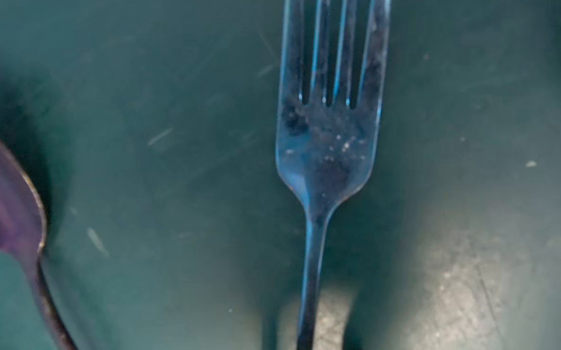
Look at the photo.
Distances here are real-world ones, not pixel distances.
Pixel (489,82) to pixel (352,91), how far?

Roughly 31 millimetres.

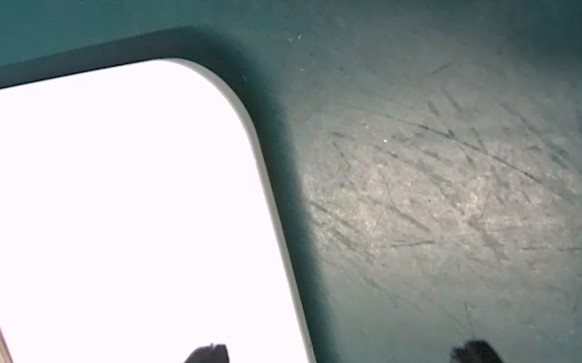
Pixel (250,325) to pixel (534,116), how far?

Roughly 153 millimetres.

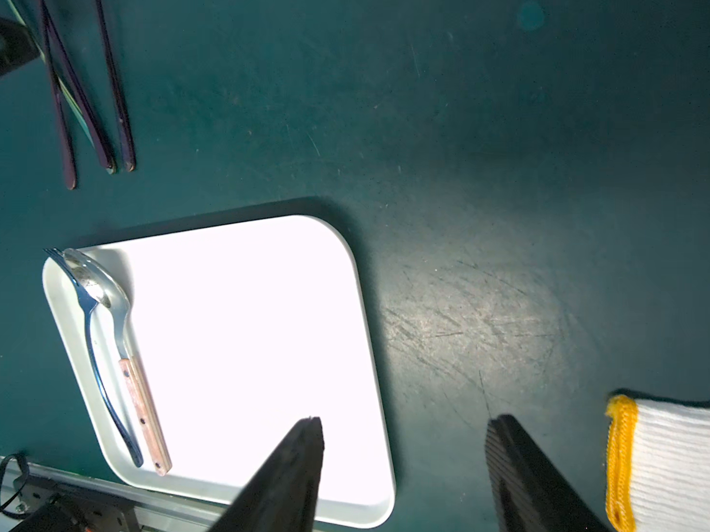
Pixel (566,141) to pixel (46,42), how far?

Roughly 369 millimetres.

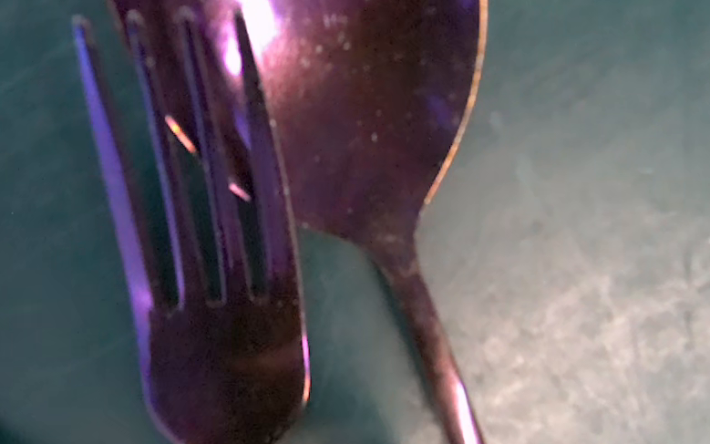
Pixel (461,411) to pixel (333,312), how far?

Roughly 24 millimetres.

